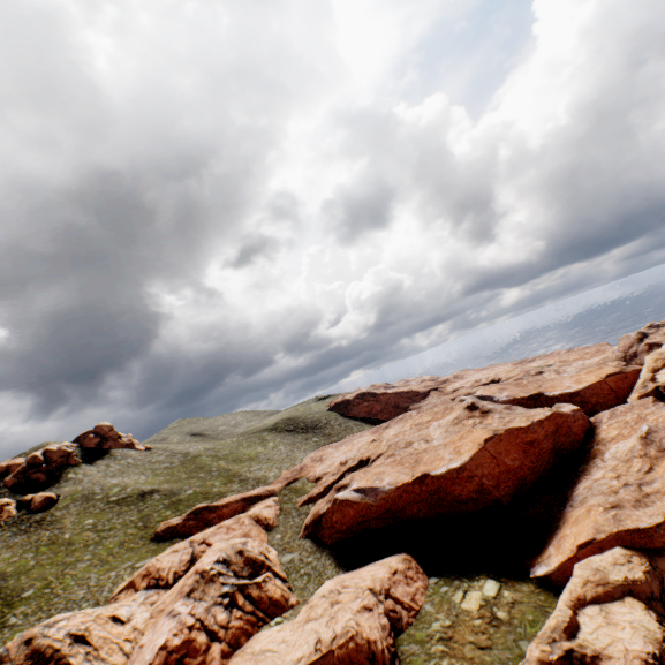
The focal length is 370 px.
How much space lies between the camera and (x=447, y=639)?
30362 millimetres

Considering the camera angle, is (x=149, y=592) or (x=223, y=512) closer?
(x=149, y=592)

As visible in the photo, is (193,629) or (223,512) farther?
(223,512)

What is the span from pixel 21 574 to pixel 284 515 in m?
32.9

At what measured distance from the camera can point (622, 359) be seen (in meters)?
75.2

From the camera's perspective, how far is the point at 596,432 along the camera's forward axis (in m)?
50.8

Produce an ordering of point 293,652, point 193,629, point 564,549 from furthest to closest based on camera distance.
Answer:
point 564,549 > point 193,629 > point 293,652

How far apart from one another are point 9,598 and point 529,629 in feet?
179

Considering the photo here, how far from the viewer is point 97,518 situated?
58292mm

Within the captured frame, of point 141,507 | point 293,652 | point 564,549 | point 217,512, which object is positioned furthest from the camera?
point 141,507

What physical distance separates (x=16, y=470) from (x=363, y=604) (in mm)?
70787

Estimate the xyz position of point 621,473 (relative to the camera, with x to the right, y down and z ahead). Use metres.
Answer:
(31.24, 15.29, 39.68)

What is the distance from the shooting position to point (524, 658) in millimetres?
26530

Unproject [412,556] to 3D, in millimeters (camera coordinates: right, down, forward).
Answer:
(8487, 23927, 39407)

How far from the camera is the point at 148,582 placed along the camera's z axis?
4048cm

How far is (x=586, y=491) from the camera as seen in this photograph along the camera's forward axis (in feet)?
131

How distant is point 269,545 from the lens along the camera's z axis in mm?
47164

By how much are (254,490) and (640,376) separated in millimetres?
63917

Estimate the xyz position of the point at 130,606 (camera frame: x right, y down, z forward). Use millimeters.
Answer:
(-20217, 27624, 37392)

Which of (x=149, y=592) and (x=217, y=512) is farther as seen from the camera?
(x=217, y=512)

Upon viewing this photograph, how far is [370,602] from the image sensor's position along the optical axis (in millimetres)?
31646

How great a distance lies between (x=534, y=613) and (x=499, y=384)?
49.4 m

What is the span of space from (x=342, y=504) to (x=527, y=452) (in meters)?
24.6
